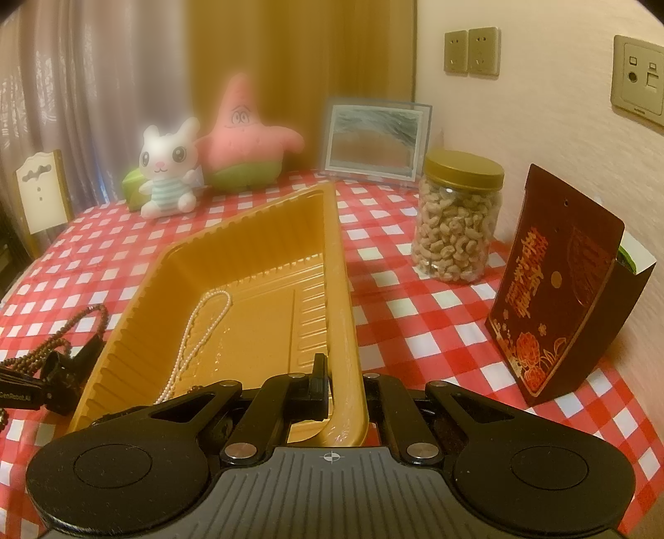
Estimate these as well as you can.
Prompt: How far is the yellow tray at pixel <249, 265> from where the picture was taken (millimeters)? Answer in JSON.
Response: {"answer_mm": 297}

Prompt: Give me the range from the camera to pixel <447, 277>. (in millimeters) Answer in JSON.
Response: {"answer_mm": 341}

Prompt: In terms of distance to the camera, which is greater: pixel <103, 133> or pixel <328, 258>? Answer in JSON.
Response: {"answer": "pixel <103, 133>"}

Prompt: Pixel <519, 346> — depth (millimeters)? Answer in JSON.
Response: {"answer_mm": 222}

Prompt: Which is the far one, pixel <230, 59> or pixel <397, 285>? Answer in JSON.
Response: {"answer": "pixel <230, 59>"}

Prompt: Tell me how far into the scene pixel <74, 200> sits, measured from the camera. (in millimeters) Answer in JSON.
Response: {"answer_mm": 1205}

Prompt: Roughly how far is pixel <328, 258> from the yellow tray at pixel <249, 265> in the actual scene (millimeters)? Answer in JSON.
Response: {"answer_mm": 149}

